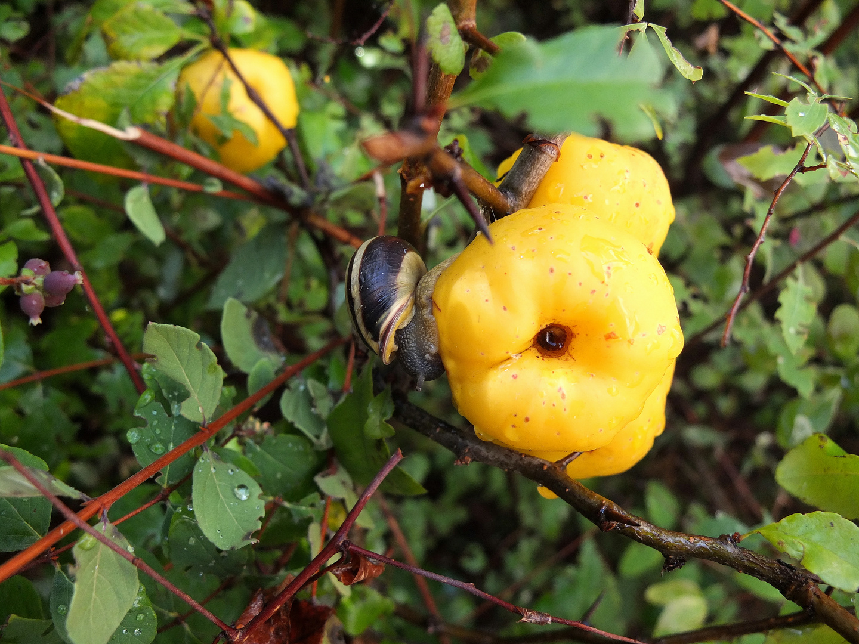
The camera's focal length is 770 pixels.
Operator: Give me a length estimate for the leaf with water droplet @ (224, 502). Answer in cm.
Robot: It measures roughly 1.9 cm.
Operator: Can you tell whether the striped snail shell @ (394, 304) is broader than 4.5 cm? Write 1 for yes and 0 for no.
Robot: 0
Operator: open gripper how much for the blemished yellow fruit @ (554, 329) (cm)?
Robot: Something like 4.1 cm.
Operator: I'm wondering whether the leaf with water droplet @ (224, 502) is less wide than 2.9 cm. Write 1 for yes and 0 for no.
Robot: 1
